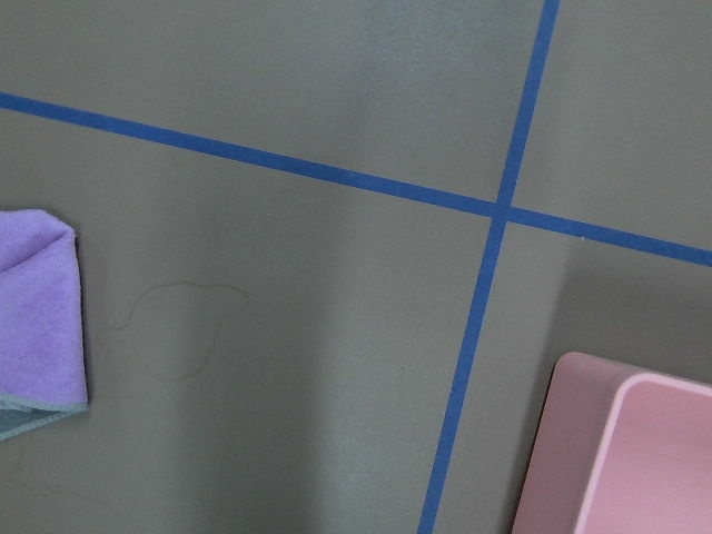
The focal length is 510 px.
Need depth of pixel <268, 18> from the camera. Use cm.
34.1cm
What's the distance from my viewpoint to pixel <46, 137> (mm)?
348mm
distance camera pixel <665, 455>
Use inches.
13.6in
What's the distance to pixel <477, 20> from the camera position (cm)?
33.9cm
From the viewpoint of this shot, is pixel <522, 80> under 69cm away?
yes
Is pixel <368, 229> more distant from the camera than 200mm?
yes
